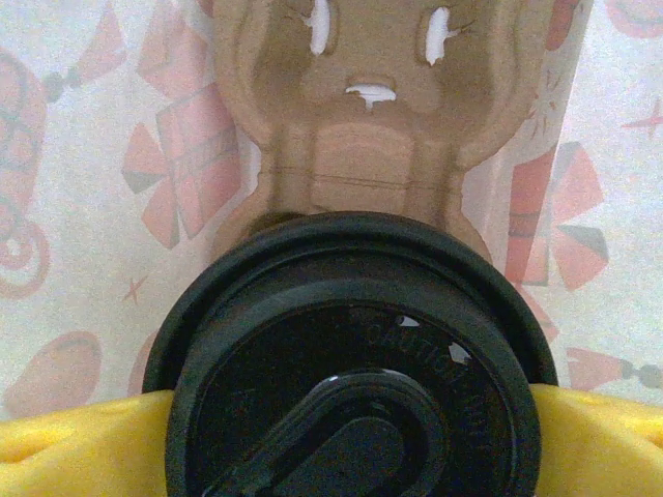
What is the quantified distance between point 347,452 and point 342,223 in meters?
0.046

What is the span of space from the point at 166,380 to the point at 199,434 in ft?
0.072

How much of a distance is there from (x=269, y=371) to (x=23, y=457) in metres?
0.040

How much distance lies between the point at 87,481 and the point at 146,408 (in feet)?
0.061

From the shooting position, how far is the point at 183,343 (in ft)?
0.307

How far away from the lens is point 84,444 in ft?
0.205

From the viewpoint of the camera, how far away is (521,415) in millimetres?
77

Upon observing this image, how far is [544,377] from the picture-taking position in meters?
0.094

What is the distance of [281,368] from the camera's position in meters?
0.076

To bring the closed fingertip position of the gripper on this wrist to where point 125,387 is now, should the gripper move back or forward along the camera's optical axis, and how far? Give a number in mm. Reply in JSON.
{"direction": "forward", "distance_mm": 65}

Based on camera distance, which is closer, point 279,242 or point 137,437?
point 137,437

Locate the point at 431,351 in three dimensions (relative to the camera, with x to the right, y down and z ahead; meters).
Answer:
(0.018, 0.019, 0.075)

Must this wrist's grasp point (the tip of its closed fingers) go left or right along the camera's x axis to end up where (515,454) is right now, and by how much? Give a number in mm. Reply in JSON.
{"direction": "right", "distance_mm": 34}

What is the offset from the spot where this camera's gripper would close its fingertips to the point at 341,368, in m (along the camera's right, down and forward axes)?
(0.000, -0.013, -0.018)

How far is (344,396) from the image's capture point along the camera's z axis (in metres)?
0.073

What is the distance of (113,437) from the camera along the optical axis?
66 mm

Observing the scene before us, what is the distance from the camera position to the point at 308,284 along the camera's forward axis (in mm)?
73

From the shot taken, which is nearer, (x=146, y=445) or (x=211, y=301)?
(x=146, y=445)

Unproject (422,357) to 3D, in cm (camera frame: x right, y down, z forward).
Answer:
(1.7, 2.0, 7.5)

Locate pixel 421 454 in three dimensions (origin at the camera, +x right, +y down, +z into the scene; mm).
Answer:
(17, 39, 76)

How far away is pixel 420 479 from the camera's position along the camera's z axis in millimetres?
77

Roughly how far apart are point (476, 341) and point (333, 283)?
0.028m

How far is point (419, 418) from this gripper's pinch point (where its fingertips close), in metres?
0.024
